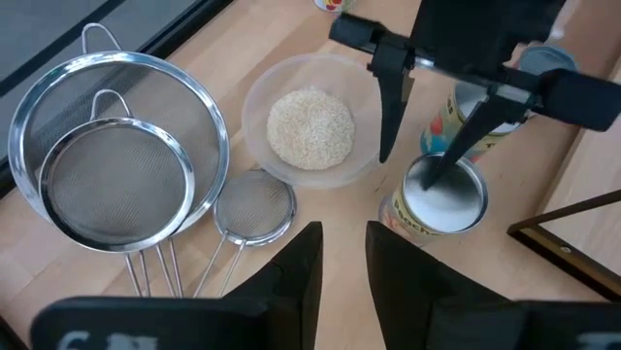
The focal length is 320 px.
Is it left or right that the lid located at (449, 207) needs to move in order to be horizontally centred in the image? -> Left
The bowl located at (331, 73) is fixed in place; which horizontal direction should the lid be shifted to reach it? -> Left
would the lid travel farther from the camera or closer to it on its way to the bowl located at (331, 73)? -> Farther
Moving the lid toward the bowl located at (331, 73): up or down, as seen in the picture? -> Up
